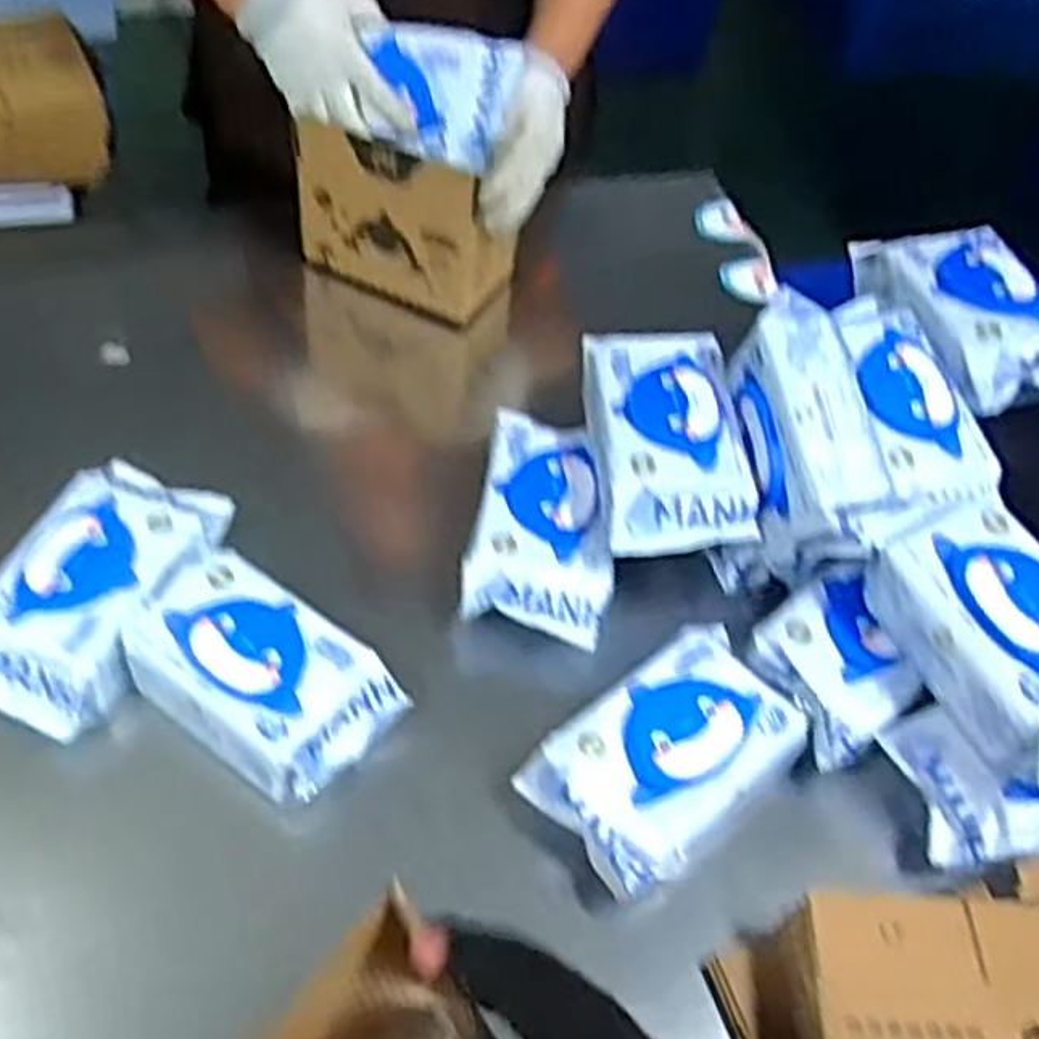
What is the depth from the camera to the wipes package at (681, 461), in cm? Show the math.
Edge pixels: (668, 335), (668, 557)
True size parallel to the image plane ≈ 17.5 cm
Size in the image = 557 − 335 = 222 px
Focal length ≈ 1050 px
Depth = focal length × true size / size in the image = 1050 × 17.5 / 222 = 82.8 cm
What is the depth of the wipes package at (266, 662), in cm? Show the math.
Edge pixels: (157, 590), (363, 758)
True size parallel to the image plane ≈ 18.8 cm
Size in the image = √((363 − 157)² + (758 − 590)²) = 266 px
Depth = focal length × true size / size in the image = 1050 × 18.8 / 266 = 74.2 cm
